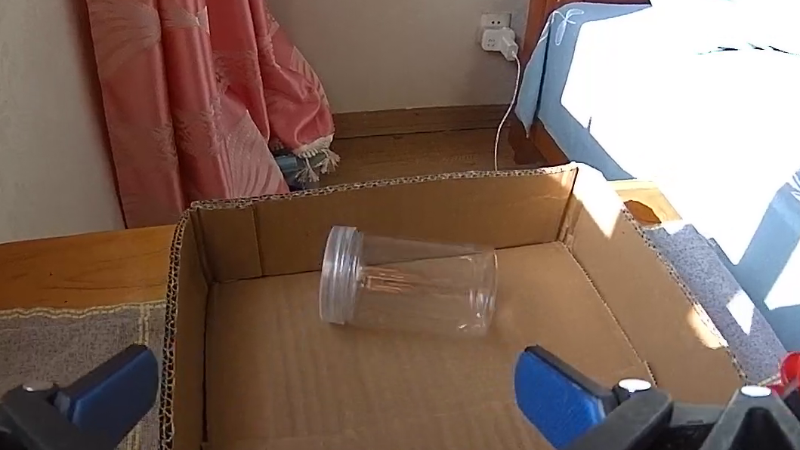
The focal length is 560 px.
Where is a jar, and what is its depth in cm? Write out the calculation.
Position in the image: (409, 291)
Edges: (321, 272), (495, 295)
Size in pixels = √((495 − 321)² + (295 − 272)²) = 176 px
True size ≈ 10.0 cm
Distance = focal length × true size / size in pixels = 560 × 10.0 / 176 = 31.8 cm
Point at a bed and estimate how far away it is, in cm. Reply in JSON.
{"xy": [721, 134], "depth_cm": 73.2}
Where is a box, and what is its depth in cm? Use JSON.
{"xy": [607, 285], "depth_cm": 32.1}
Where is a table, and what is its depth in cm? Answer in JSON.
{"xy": [47, 338], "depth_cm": 31.2}
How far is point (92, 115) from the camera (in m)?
0.754
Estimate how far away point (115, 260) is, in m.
0.378
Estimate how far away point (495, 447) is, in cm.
25.3
